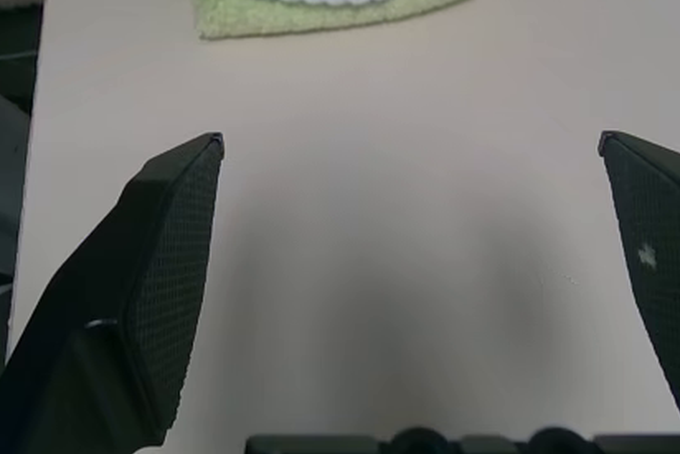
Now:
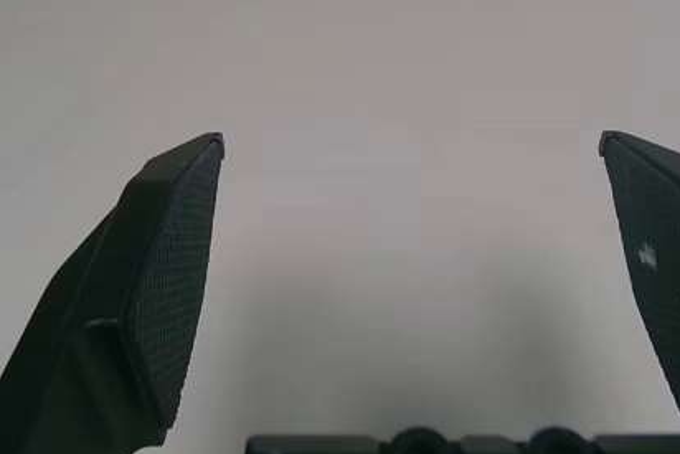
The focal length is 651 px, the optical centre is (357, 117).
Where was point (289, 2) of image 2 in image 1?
out of view
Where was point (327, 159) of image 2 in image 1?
[545, 10]
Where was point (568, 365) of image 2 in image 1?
out of view
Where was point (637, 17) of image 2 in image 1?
out of view
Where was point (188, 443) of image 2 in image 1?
[388, 190]
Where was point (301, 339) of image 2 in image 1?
[496, 147]
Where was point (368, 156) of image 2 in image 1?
[585, 21]
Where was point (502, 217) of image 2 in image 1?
out of view
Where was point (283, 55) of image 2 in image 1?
out of view
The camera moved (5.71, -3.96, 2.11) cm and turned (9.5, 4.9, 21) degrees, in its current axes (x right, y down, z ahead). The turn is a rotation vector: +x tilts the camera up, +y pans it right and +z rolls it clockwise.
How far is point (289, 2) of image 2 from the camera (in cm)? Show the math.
Same point in image 1: out of view, so can't triangulate
Estimated depth ≈ 36.9 cm
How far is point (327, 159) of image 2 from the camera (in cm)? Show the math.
Same point in image 1: (545, 10)
Lens distortion: small
With the camera's turn undone = (545, 10) rotated by (-9.5, -4.9, -21) degrees = (455, 70)
Shift in x = 455 - 327 = 128 px
Pixels from centre = 455 - 357 = 98 px
Depth = (focal length * move right - pixels from centre * move ahead) / shift = (651 * 5.71 - 98 * 2.11) / 128 = (3717.21 - 206.78) / 128 = 3510.43 / 128 = 27.4 cm
